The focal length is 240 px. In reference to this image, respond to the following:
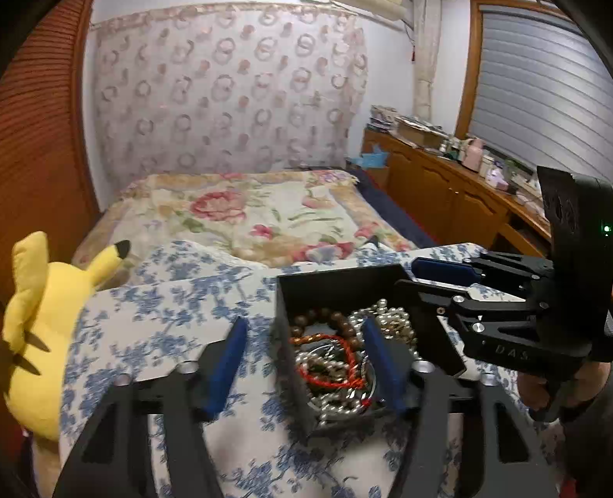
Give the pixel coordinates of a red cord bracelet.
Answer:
(334, 365)

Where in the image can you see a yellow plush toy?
(31, 326)

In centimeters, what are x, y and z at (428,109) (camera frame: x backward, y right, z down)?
(-165.1, 106.8, -125.1)

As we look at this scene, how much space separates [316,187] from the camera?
4.038 ft

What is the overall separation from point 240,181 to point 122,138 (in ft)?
4.170

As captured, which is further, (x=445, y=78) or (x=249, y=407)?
(x=445, y=78)

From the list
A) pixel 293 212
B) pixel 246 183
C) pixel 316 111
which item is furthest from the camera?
pixel 316 111

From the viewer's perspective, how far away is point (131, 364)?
162 millimetres

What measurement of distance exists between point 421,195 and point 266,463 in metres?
1.764

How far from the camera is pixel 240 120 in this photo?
5.489 feet

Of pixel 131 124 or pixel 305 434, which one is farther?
pixel 131 124

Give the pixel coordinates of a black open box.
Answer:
[337, 281]

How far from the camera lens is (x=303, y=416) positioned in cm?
13.2

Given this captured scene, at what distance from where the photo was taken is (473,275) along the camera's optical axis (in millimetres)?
150

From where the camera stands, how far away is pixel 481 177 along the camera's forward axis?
1.237 metres

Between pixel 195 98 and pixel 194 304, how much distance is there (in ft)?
6.121

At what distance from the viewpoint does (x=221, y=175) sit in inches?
49.26

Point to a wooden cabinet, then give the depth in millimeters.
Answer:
(442, 190), 1370 millimeters

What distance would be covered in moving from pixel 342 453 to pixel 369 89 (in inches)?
95.28

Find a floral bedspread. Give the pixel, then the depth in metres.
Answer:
(248,217), 0.930 metres

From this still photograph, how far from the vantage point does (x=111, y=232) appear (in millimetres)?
682

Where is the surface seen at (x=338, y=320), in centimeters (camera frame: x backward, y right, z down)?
(-22.4, 3.1, 6.9)
